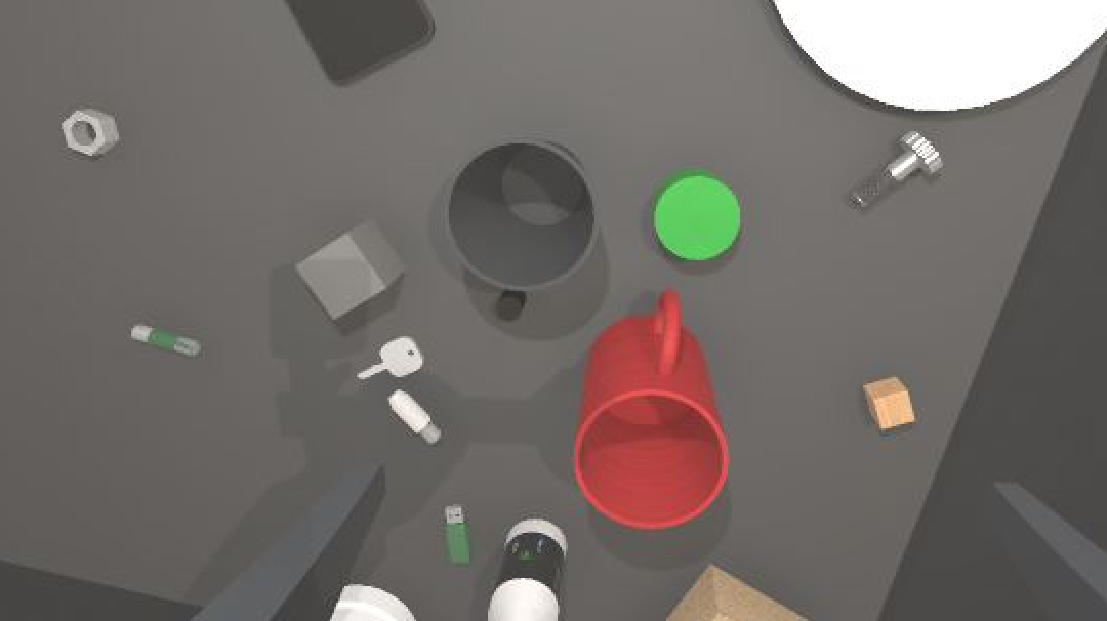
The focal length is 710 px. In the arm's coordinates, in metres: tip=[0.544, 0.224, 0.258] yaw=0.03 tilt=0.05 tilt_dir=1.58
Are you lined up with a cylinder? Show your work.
Cylinder: at (695, 214)
Where the gripper would land: (644, 172)
Gap right in the picture ≈ 0.031 m
Gap up in the picture ≈ -0.021 m
Picture right, in the arm's axes = (cos(yaw), sin(yaw)) = (cos(0.03), sin(0.03)) = (1.000, 0.030)
Picture up, in the arm's axes = (-sin(yaw), cos(yaw)) = (-0.030, 1.000)
Move = gap right · picture right + gap up · picture up = 0.031 · (1.000, 0.030) + (-0.021) · (-0.030, 1.000) = (0.032, -0.020) m
Goal = tip + move = (0.544, 0.224) + (0.032, -0.020) = (0.576, 0.204) m
Length of the move = √(0.032² + (-0.020)²) = 0.038 m
Lined up (within 0.02 m)? 0.038 ≥ 0.02, so no
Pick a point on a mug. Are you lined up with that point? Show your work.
Mug: at (648, 437)
Where the gripper would land: (644, 172)
Gap right in the picture ≈ 0.007 m
Gap up in the picture ≈ -0.180 m
Picture right, in the arm's axes = (cos(yaw), sin(yaw)) = (cos(0.03), sin(0.03)) = (1.000, 0.030)
Picture up, in the arm's axes = (-sin(yaw), cos(yaw)) = (-0.030, 1.000)
Move = gap right · picture right + gap up · picture up = 0.007 · (1.000, 0.030) + (-0.180) · (-0.030, 1.000) = (0.012, -0.180) m
Goal = tip + move = (0.544, 0.224) + (0.012, -0.180) = (0.556, 0.044) m
Length of the move = √(0.012² + (-0.180)²) = 0.180 m
Lined up (within 0.02 m)? 0.180 ≥ 0.02, so no
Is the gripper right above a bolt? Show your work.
Bolt: at (903, 167)
Where the gripper would land: (644, 172)
Gap right in the picture ≈ 0.159 m
Gap up in the picture ≈ 0.008 m
Picture right, in the arm's axes = (cos(yaw), sin(yaw)) = (cos(0.03), sin(0.03)) = (1.000, 0.030)
Picture up, in the arm's axes = (-sin(yaw), cos(yaw)) = (-0.030, 1.000)
Move = gap right · picture right + gap up · picture up = 0.159 · (1.000, 0.030) + 0.008 · (-0.030, 1.000) = (0.159, 0.013) m
Goal = tip + move = (0.544, 0.224) + (0.159, 0.013) = (0.703, 0.237) m
Length of the move = √(0.159² + 0.013²) = 0.160 m
Lined up (within 0.02 m)? 0.160 ≥ 0.02, so no
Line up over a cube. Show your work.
Cube: at (351, 269)
Where the gripper would land: (644, 172)
Gap right in the picture ≈ -0.184 m
Gap up in the picture ≈ -0.058 m
Picture right, in the arm's axes = (cos(yaw), sin(yaw)) = (cos(0.03), sin(0.03)) = (1.000, 0.030)
Picture up, in the arm's axes = (-sin(yaw), cos(yaw)) = (-0.030, 1.000)
Move = gap right · picture right + gap up · picture up = -0.184 · (1.000, 0.030) + (-0.058) · (-0.030, 1.000) = (-0.182, -0.064) m
Goal = tip + move = (0.544, 0.224) + (-0.182, -0.064) = (0.362, 0.160) m
Length of the move = √((-0.182)² + (-0.064)²) = 0.193 m
Already lined up (within 0.02 m)? 0.193 ≥ 0.02, so no
